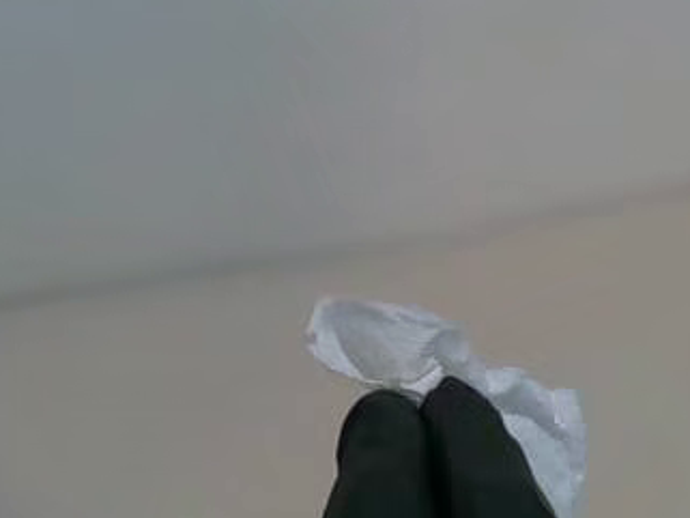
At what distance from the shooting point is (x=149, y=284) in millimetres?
866

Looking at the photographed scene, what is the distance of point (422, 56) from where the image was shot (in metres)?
0.829

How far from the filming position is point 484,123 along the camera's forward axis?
87.5 cm

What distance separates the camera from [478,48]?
839mm

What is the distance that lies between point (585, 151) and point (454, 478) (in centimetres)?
87.9

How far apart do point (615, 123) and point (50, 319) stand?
0.597 m

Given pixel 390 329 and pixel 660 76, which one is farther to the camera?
pixel 660 76

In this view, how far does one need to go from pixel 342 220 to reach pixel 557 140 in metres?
0.235

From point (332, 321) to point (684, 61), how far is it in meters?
0.876

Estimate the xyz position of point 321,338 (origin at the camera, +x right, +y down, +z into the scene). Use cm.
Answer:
(-0.3, 1.1, 12.1)

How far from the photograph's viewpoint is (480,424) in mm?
92

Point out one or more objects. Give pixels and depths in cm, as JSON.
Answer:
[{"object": "crumpled white wrapper", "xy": [400, 347], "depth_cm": 11.5}]

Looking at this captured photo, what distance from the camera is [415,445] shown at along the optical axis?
0.285 ft

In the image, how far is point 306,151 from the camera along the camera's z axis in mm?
847

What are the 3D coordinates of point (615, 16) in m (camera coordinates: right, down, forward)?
(0.262, -0.234, 0.859)

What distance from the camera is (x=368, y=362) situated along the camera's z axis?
11.4 centimetres
